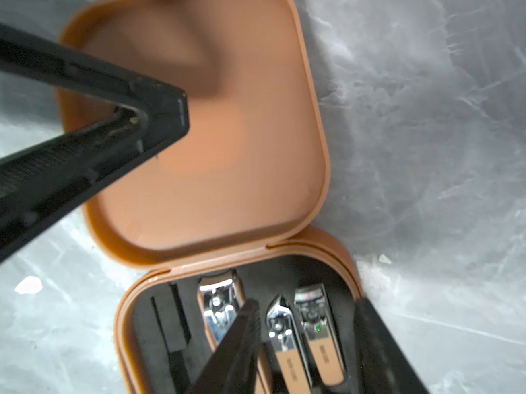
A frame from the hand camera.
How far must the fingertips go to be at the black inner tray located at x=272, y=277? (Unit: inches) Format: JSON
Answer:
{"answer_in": 0.9}
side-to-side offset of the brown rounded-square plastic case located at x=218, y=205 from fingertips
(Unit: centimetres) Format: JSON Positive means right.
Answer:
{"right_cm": -3.4}
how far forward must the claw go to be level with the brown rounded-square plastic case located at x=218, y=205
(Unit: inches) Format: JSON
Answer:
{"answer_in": 1.4}
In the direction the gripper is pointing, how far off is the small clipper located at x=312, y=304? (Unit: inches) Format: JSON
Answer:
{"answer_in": 0.6}
